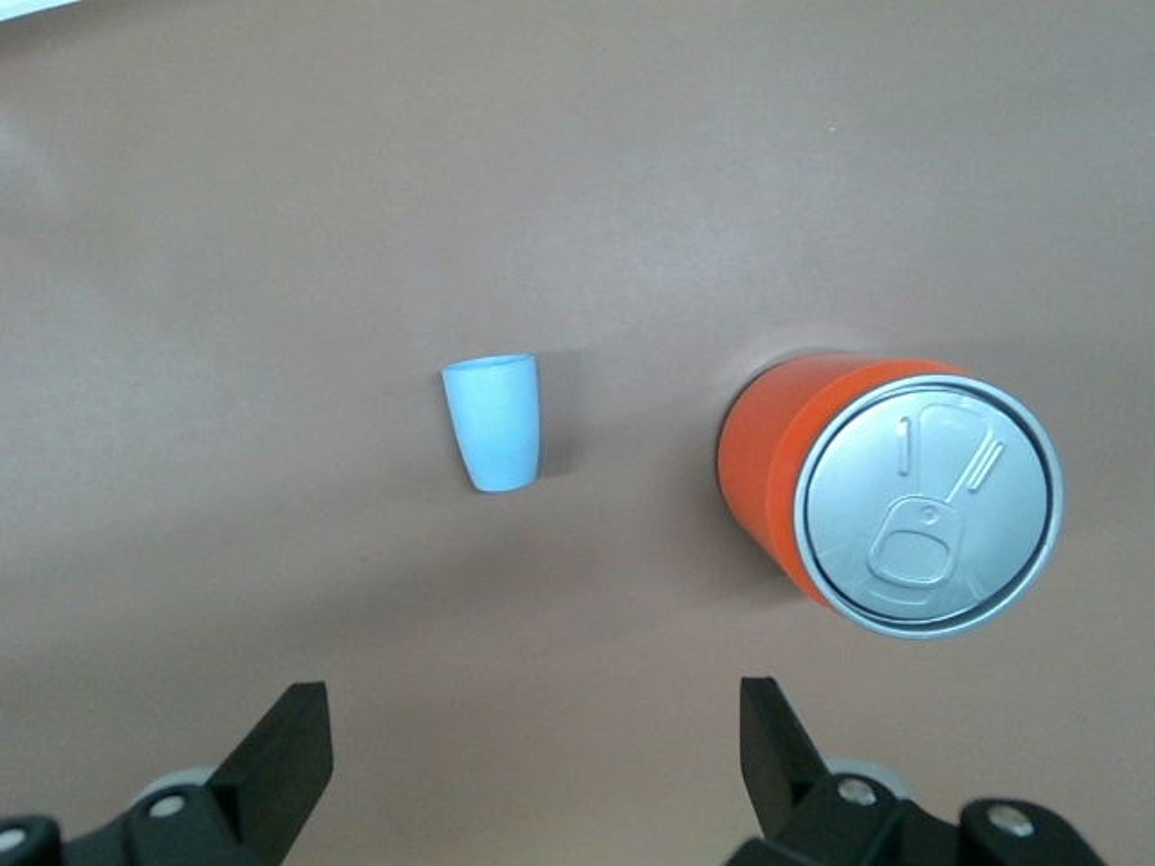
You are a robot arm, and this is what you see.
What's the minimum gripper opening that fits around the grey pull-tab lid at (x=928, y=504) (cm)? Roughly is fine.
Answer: 16 cm
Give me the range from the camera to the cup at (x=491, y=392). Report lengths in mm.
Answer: 556 mm
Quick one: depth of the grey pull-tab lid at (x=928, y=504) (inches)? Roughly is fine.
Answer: 17 in
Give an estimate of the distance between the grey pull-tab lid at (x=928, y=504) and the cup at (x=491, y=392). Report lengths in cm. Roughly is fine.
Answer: 32 cm
